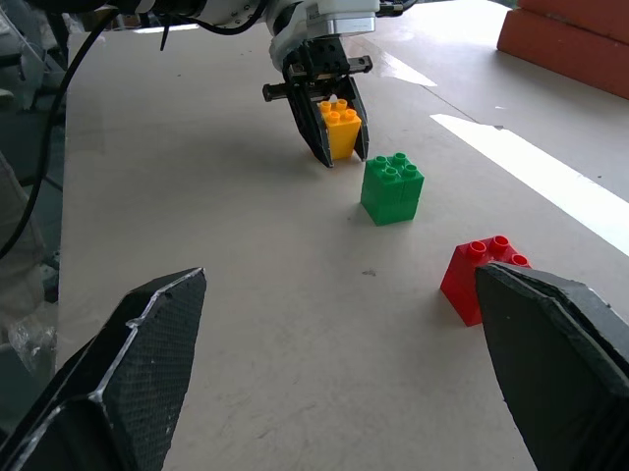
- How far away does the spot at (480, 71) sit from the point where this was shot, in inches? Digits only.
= 19.5
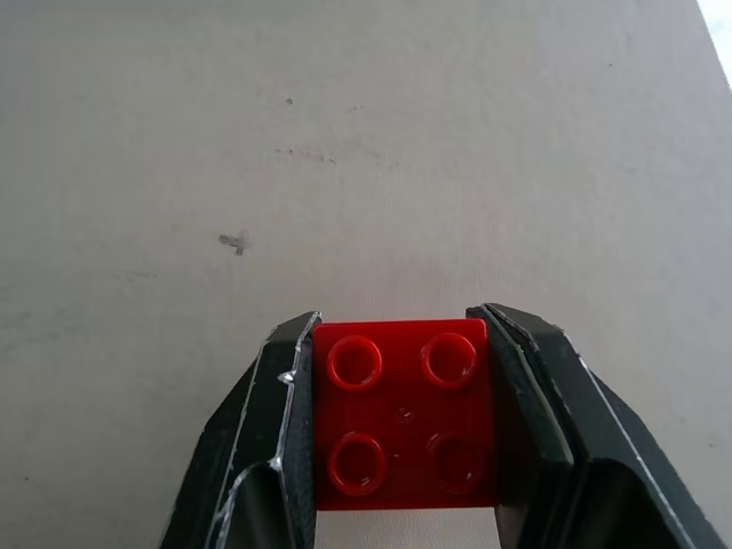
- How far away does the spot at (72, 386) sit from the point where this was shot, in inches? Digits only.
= 4.5
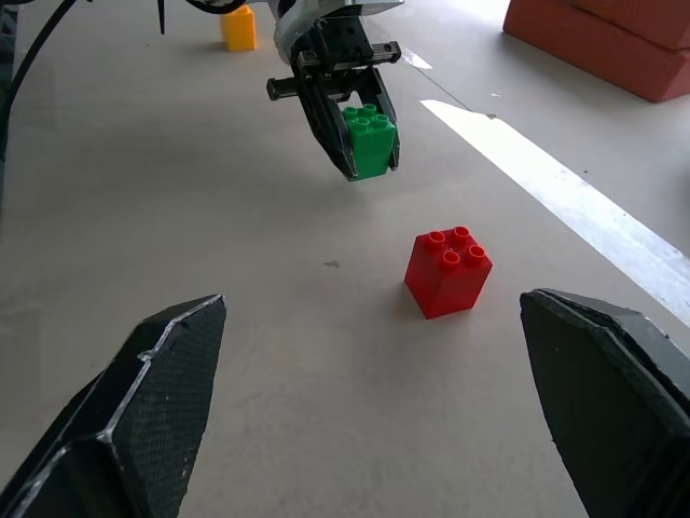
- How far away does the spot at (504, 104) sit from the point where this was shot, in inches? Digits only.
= 16.4
